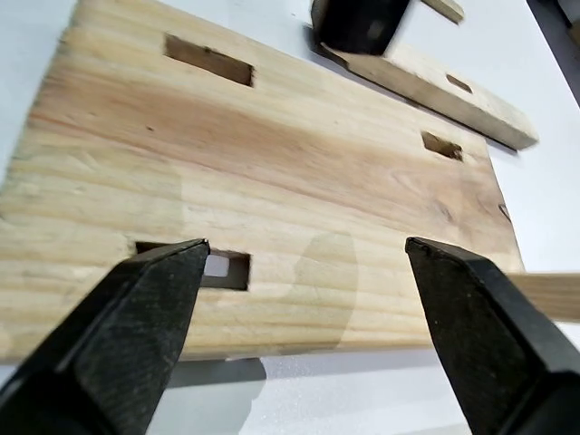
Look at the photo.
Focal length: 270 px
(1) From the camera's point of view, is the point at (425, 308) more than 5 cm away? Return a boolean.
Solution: True
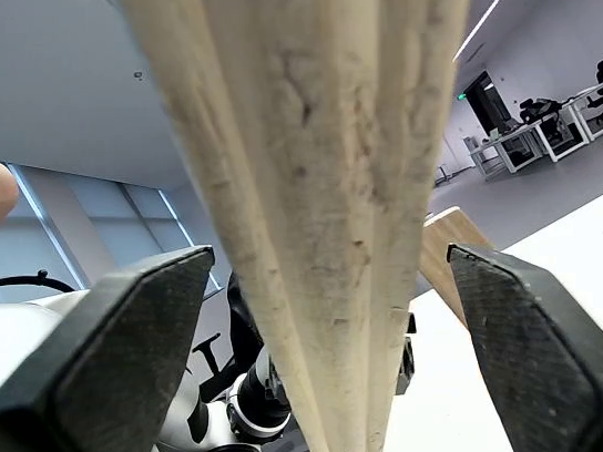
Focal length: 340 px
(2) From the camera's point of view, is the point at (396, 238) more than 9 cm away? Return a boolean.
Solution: False
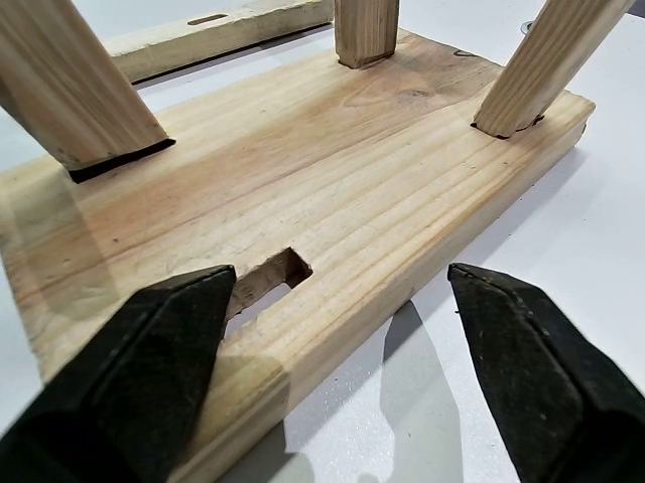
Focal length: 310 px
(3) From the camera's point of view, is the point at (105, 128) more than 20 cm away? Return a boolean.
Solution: False
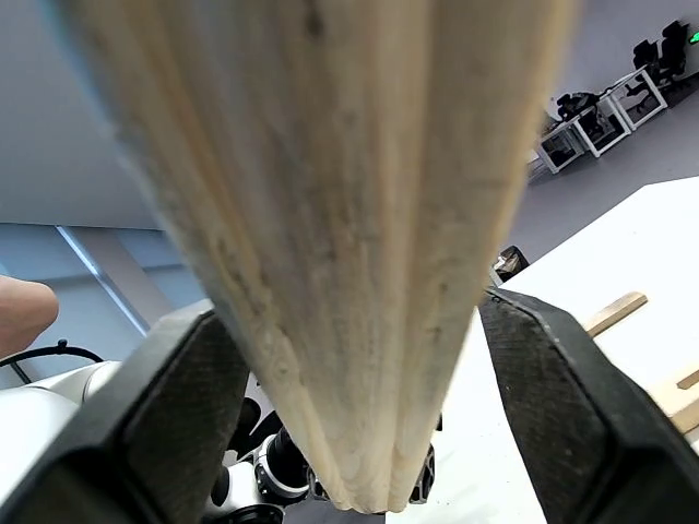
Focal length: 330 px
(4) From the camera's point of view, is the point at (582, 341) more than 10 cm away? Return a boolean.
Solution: False
